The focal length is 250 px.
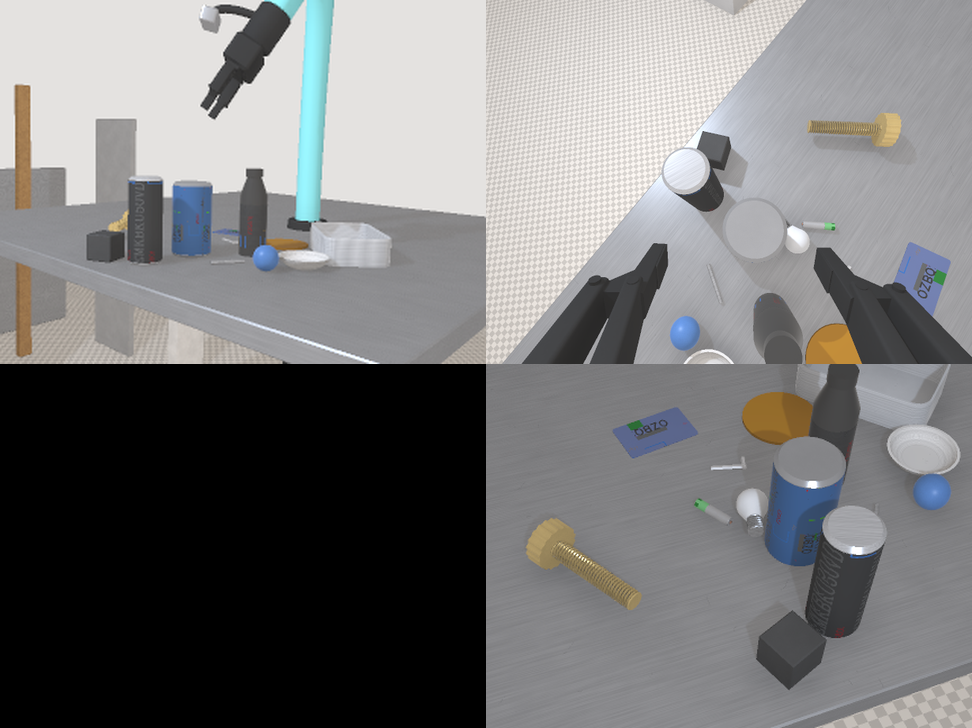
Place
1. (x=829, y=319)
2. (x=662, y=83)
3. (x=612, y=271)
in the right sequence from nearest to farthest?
(x=829, y=319)
(x=612, y=271)
(x=662, y=83)

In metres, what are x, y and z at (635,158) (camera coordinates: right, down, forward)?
(-0.552, -0.140, 1.447)

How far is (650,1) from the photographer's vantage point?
176.4 cm

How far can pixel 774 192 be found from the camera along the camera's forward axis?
378 mm

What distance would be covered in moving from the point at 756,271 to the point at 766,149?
0.618 feet

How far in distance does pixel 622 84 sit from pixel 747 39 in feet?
2.82

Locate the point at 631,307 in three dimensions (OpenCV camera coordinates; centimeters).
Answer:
(-3.4, 4.3, 8.4)

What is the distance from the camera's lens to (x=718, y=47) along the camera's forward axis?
159.7 cm

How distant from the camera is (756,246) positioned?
0.24 metres

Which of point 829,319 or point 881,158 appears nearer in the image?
point 829,319

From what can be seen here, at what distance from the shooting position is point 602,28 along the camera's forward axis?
1.74 meters

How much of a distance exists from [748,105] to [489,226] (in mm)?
1800

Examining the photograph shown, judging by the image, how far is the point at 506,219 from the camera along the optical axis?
1425mm

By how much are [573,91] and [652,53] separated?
0.58m

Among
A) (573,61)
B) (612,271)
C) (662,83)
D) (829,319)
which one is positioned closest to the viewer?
(829,319)

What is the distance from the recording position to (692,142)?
0.41m

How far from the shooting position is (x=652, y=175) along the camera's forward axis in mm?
1409

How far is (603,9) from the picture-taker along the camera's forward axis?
1.79 metres

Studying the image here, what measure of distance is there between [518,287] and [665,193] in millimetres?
1493

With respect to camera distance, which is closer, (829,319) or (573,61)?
(829,319)

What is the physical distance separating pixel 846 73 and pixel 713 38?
1.45 m

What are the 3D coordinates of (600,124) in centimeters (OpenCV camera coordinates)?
(-80.3, -36.1, 153.3)
